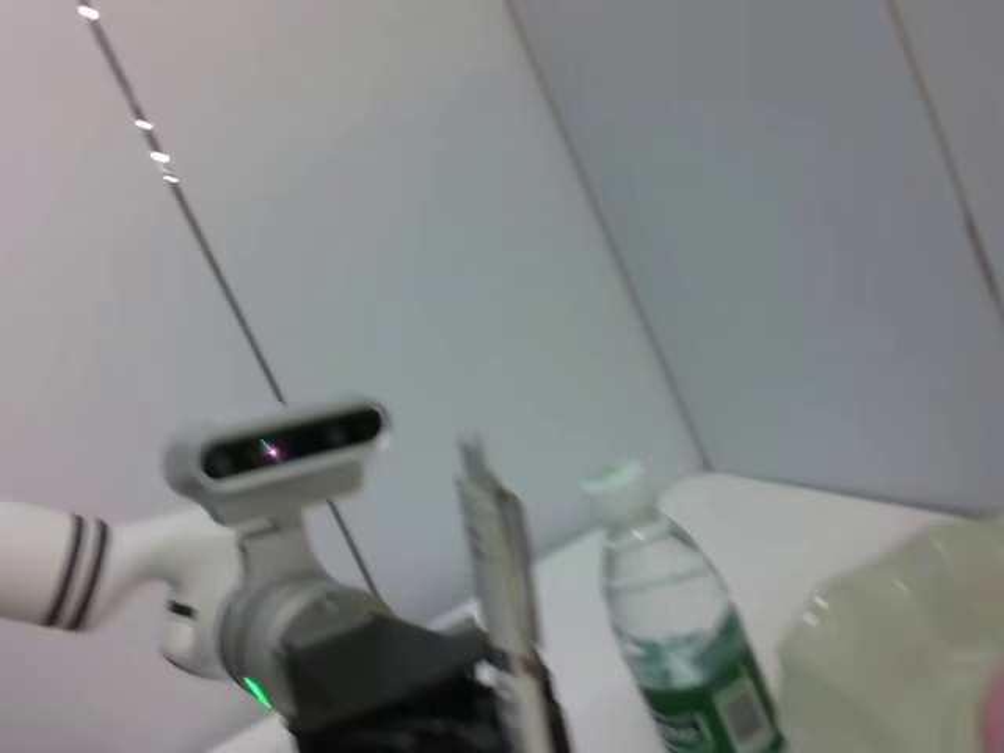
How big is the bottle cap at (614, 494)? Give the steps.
Actual size ≈ 2.9 cm
Endpoints: (592, 506), (648, 478)
Size in the image = √((648 - 592)² + (506 - 478)²) = 63 px
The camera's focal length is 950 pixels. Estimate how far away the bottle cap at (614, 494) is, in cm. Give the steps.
Depth = focal length · actual size / size in the image = 950 · 2.9 / 63 = 43.7 cm
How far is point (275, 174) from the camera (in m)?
0.85
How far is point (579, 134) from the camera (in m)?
0.89
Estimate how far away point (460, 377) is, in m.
0.90
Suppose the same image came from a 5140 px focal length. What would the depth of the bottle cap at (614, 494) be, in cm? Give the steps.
Depth = focal length · actual size / size in the image = 5140 · 2.9 / 63 = 236.6 cm
